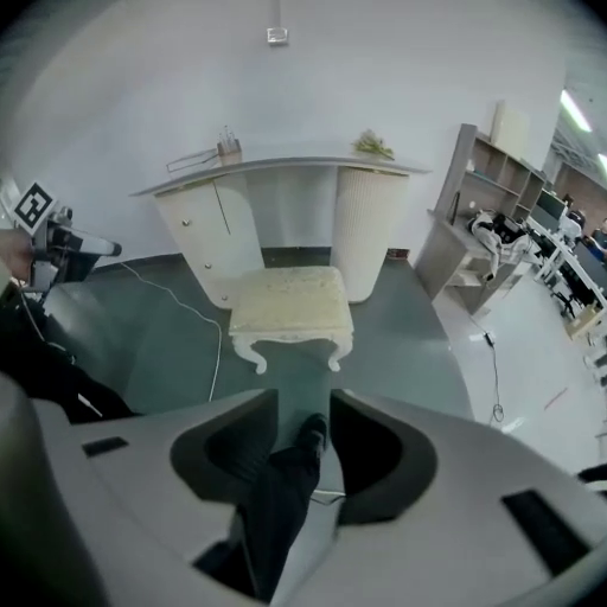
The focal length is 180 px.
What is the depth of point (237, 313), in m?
0.518
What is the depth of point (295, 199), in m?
1.037
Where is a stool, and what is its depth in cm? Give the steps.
Position in the image: (286, 298)
Edges: (230, 322), (350, 317)
Size in the image = sqrt((350 - 230)^2 + (322 - 317)^2) = 120 px
True size: about 35.4 cm
Distance from the camera = focal length * true size / size in the image = 180 * 35.4 / 120 = 53.1 cm
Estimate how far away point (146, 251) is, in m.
1.291
